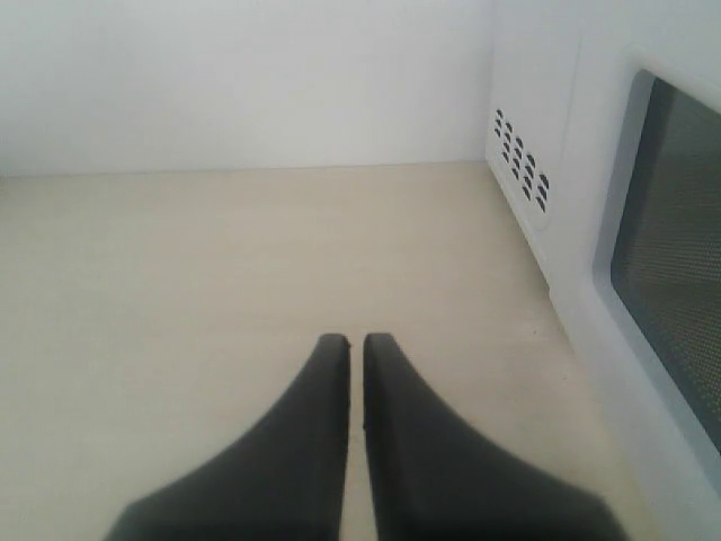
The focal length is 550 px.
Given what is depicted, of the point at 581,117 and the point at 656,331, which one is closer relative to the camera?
the point at 656,331

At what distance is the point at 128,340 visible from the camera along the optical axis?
0.405 metres

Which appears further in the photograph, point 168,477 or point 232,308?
point 232,308

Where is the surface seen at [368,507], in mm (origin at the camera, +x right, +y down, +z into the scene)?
(6, 138, 294)

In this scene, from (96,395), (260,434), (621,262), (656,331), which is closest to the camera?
(260,434)

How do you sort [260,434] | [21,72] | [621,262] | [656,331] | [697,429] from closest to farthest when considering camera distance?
1. [260,434]
2. [697,429]
3. [656,331]
4. [621,262]
5. [21,72]

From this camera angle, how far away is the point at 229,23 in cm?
58.2

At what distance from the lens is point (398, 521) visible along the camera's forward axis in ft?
0.167

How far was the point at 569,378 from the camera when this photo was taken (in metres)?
0.368

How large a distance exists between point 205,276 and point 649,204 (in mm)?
341

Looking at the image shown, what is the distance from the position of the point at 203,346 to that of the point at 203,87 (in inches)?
13.31

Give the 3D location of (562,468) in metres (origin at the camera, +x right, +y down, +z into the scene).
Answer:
(0.113, 0.124, 0.310)

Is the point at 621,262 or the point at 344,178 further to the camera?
the point at 344,178

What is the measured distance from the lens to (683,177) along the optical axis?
0.820ft

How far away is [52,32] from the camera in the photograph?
0.590 metres

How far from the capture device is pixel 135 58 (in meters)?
0.604

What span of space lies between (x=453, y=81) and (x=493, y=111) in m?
0.057

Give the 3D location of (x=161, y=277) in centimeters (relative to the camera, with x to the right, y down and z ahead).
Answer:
(-16.7, 2.8, 47.4)

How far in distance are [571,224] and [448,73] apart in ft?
0.990

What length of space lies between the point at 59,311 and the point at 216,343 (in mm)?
136

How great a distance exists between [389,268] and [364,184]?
0.174 m

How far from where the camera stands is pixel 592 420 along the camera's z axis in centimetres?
33.7

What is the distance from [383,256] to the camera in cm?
50.0
